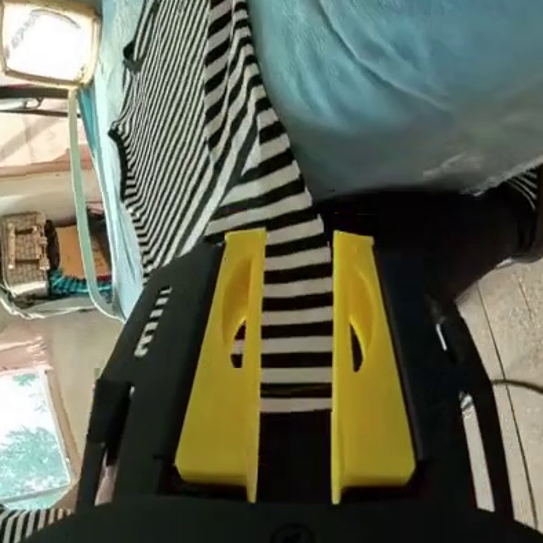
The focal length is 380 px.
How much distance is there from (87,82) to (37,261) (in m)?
1.703

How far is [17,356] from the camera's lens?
10.058ft

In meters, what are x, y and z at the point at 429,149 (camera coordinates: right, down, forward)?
(0.136, -0.104, 0.304)

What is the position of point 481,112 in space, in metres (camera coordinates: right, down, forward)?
(0.157, -0.118, 0.246)

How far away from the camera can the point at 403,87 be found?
0.222 m

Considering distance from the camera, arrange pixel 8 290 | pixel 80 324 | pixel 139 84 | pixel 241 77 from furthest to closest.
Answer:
1. pixel 80 324
2. pixel 8 290
3. pixel 139 84
4. pixel 241 77

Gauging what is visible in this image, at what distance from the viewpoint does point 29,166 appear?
2.330 metres

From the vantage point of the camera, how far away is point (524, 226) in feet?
2.074

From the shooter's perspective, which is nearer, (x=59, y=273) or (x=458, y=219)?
(x=458, y=219)

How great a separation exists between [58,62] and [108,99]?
500mm

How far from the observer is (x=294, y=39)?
0.824 ft

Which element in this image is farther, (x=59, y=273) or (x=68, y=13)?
(x=59, y=273)

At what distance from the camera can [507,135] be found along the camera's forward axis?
300mm

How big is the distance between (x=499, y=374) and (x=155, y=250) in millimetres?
863

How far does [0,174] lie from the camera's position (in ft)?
7.509

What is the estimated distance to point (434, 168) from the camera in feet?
1.167

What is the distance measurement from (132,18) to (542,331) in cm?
121.2

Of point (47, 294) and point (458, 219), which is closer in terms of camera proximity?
point (458, 219)

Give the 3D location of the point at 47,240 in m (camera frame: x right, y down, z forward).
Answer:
(-1.768, -0.221, 2.757)

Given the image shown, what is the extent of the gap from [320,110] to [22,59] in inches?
64.63

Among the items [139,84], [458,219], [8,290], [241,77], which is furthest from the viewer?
[8,290]

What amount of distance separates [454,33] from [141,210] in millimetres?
721

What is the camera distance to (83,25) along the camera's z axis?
1161mm
